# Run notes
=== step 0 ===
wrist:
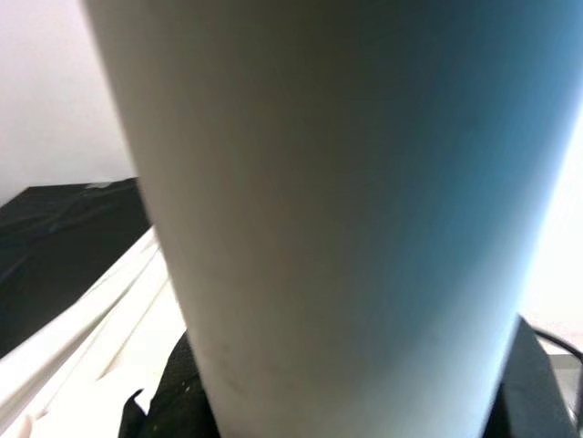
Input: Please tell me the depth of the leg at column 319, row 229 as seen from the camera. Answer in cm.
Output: 4.6 centimetres
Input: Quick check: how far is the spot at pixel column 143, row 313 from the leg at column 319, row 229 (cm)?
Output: 37.4 centimetres
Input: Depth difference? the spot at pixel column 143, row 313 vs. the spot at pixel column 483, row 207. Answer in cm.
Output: 32.6 centimetres
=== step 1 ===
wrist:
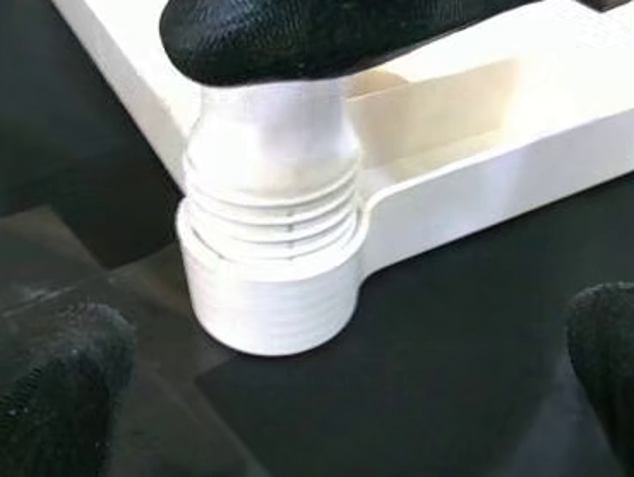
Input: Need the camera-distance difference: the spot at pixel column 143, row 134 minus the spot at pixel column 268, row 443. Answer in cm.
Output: 12.2 centimetres
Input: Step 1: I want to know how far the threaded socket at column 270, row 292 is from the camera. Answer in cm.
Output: 20.9 centimetres
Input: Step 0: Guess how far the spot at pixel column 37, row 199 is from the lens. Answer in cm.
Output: 82.2 centimetres
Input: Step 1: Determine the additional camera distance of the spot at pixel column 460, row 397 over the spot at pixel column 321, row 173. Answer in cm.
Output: 3.0 centimetres
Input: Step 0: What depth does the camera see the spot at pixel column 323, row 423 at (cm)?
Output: 6.1 centimetres
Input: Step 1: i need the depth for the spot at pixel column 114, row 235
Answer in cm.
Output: 28.5 centimetres
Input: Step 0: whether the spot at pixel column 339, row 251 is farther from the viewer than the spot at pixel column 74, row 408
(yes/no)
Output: No
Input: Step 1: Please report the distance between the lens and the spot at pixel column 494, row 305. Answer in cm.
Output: 25.2 centimetres
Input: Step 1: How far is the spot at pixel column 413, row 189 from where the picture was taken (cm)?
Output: 23.4 centimetres
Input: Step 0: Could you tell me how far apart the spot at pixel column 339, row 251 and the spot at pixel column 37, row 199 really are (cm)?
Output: 96.6 centimetres
